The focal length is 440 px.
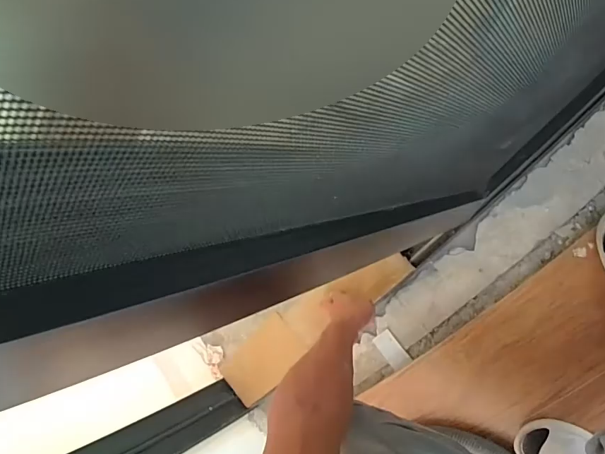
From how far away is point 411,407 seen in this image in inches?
30.19

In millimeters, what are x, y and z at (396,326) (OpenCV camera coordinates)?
(174, 192, 802)

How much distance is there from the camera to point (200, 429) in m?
0.913

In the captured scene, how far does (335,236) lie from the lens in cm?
27.3

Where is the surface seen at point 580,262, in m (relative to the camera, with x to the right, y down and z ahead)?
(0.402, 0.058, 0.540)

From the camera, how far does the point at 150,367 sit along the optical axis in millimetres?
1283

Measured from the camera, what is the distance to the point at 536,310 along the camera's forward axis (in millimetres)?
592

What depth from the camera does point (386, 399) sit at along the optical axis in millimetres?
805

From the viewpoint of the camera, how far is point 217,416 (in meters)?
0.969

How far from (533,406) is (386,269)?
13.83 inches

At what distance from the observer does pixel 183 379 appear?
49.67 inches

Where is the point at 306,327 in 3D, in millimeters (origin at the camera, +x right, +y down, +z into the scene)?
(3, 192, 822)

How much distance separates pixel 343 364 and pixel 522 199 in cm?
38.4

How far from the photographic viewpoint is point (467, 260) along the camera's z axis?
696mm
